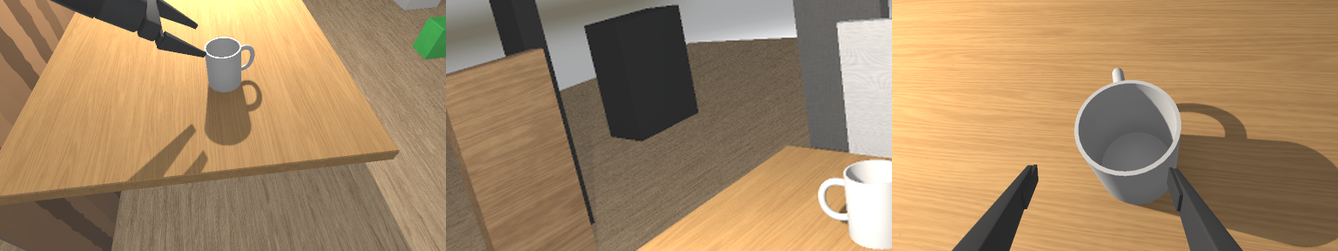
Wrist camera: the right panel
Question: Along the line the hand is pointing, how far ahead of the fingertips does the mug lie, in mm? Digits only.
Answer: 117

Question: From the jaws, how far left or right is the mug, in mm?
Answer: 25 to the right

